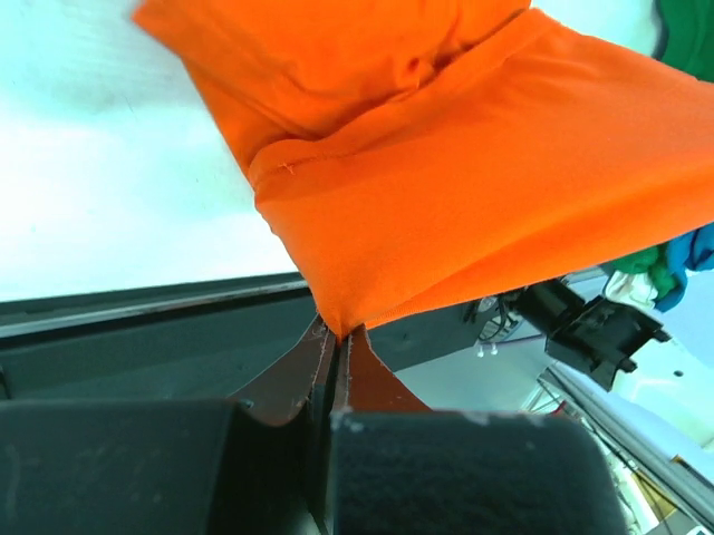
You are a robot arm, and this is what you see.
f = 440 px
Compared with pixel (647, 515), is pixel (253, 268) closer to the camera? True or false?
True
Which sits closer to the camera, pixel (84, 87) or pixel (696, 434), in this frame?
Pixel (84, 87)
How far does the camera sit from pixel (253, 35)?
19.5 centimeters
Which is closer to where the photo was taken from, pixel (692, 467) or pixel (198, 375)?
Pixel (198, 375)
